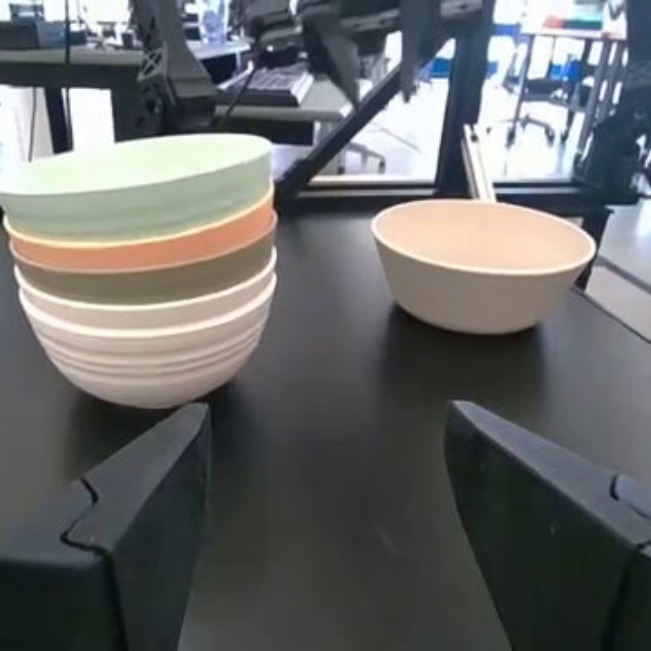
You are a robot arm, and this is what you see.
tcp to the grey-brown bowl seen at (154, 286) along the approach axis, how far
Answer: 19.0 cm more.
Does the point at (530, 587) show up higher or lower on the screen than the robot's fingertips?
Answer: The point at (530, 587) is lower in the image.
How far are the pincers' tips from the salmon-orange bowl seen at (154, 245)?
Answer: Close to 19.9 cm.
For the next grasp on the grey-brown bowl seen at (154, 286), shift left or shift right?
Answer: My answer: left.
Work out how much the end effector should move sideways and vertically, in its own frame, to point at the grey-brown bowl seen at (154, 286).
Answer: It's 7.3 cm left and 2.5 cm down in the gripper's frame.
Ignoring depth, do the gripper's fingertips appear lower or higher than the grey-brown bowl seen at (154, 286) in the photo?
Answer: In the photo, the gripper's fingertips appear lower than the grey-brown bowl seen at (154, 286).
